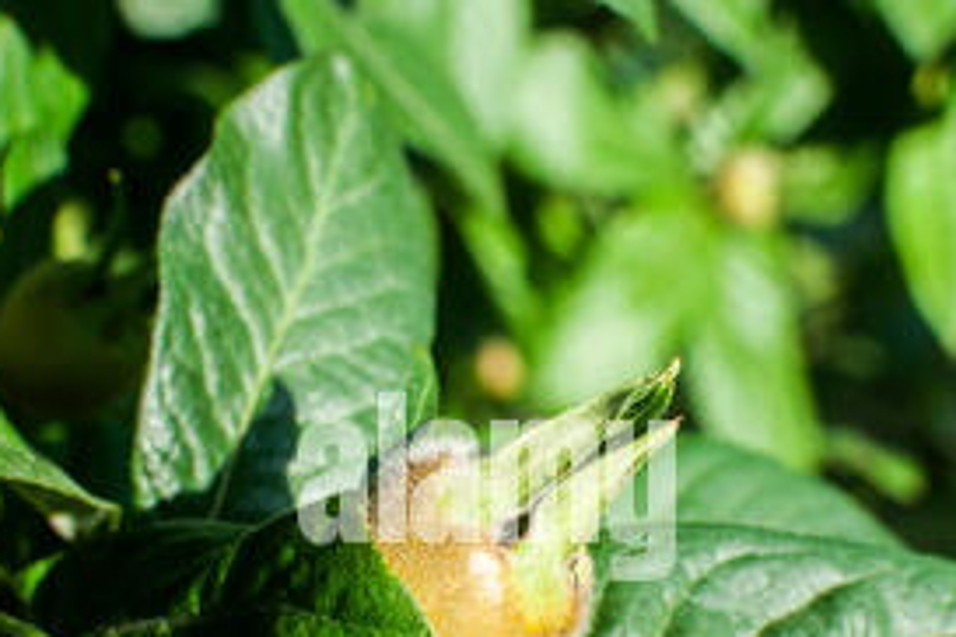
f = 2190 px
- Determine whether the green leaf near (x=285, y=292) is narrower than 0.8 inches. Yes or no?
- No
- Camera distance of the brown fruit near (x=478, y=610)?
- 9 inches
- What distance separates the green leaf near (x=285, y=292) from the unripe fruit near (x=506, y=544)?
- 3 inches
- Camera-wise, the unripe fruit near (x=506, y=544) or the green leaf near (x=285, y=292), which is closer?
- The unripe fruit
